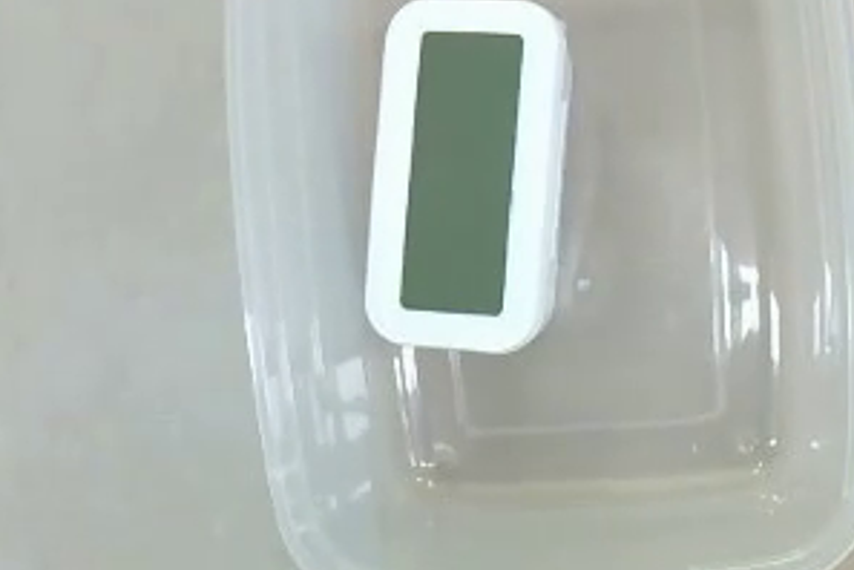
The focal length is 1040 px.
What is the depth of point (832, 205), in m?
0.345
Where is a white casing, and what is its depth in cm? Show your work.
Position in the image: (544, 96)
Edges: (456, 351), (481, 0)
Span in pixels = √((481 - 456)² + (351 - 0)²) = 352 px
Physical span ≈ 13.6 cm
Depth = focal length × physical span / span in pixels = 1040 × 13.6 / 352 = 40.2 cm
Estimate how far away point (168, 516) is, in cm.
68.7
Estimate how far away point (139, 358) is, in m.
0.666
